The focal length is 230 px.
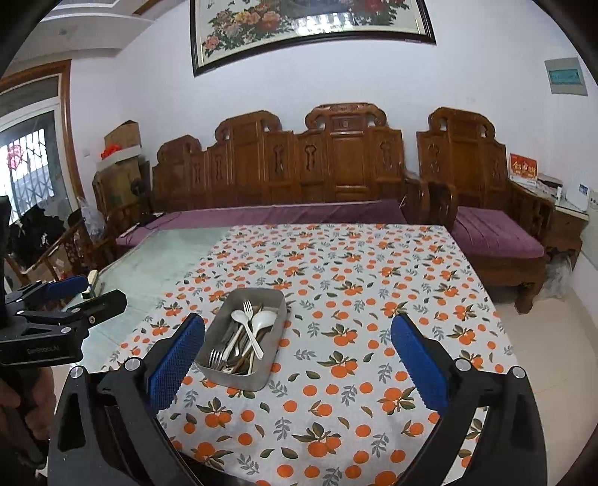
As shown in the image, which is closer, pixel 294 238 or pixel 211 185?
pixel 294 238

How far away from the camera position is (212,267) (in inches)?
26.93

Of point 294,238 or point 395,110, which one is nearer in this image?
point 294,238

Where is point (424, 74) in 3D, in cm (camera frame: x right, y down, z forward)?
(82.1, -115.1, 98.2)

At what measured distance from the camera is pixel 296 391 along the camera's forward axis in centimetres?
31.8

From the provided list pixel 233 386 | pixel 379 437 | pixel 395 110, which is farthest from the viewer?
pixel 395 110

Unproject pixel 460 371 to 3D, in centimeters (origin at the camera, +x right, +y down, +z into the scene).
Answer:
(6.0, 4.4, 6.1)

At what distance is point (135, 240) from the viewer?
133.7cm

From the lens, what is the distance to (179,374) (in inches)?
3.24

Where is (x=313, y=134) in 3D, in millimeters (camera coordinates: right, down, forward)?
(101, -775, 1369)

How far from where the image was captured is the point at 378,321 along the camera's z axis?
424 millimetres

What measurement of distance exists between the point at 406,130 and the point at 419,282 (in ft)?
3.884

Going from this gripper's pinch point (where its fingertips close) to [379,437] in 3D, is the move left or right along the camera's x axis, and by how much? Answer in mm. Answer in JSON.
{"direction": "right", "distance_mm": 112}

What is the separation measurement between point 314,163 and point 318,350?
1.281 m

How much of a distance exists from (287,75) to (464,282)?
1570 mm

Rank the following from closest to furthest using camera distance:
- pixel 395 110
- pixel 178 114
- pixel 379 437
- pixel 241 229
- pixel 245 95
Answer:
pixel 379 437 → pixel 241 229 → pixel 395 110 → pixel 245 95 → pixel 178 114

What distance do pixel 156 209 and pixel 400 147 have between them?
7.045 ft

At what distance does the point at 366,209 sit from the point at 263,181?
0.741 m

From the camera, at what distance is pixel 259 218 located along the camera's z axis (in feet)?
4.374

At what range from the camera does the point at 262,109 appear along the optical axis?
54.98 inches

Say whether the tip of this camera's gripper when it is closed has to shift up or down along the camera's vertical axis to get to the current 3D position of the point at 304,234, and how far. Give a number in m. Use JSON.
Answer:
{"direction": "up", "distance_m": 0.100}

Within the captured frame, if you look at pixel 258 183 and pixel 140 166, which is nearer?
pixel 258 183

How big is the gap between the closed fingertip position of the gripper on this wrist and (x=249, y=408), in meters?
0.275

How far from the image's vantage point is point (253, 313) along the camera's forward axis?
0.476m

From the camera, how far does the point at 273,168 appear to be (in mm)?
1505

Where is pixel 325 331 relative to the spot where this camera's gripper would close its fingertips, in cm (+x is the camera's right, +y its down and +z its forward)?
(5.3, 11.6, 29.4)

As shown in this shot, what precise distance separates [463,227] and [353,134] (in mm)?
870
